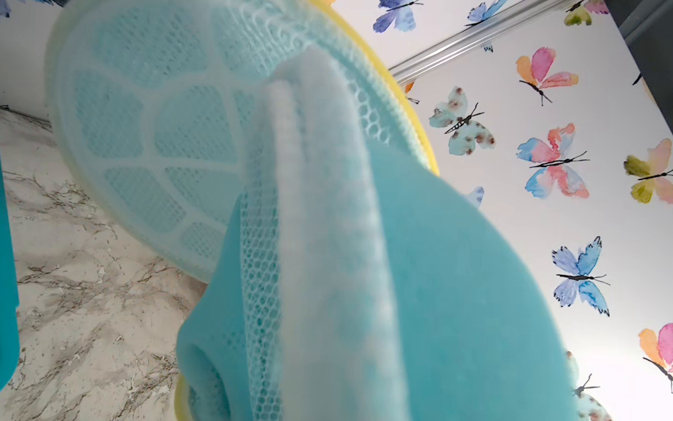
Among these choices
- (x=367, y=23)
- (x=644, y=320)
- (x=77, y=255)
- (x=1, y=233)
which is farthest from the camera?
(x=644, y=320)

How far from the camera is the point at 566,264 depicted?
27.16 inches

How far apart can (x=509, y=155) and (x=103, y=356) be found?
0.804 meters

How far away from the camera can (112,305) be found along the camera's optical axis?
446 mm

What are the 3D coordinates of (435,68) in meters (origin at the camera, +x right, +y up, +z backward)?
(0.226, 0.307, -0.769)

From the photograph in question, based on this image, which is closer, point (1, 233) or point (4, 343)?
point (4, 343)

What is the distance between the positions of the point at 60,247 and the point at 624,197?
0.971 meters

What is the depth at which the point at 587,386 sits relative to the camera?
667 mm

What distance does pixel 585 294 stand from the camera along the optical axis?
2.228 ft

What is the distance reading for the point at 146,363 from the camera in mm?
469

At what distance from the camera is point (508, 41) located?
73.9cm

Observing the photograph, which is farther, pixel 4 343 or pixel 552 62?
pixel 552 62

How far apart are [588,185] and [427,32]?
0.439 m

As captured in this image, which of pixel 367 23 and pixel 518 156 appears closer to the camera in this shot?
pixel 367 23

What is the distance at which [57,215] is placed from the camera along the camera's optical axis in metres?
0.415

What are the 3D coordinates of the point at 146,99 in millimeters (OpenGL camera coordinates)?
(-73, 40, -122)

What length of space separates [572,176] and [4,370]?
0.892 metres

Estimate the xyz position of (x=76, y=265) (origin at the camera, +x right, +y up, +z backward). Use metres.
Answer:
(-0.350, -0.070, -0.418)

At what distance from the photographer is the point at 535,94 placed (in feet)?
2.371

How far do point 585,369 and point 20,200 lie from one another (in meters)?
0.975

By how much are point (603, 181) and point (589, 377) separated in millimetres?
365

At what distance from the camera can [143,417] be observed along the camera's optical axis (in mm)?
437

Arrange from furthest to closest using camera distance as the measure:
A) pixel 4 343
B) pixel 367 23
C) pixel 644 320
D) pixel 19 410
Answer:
pixel 644 320 → pixel 367 23 → pixel 19 410 → pixel 4 343
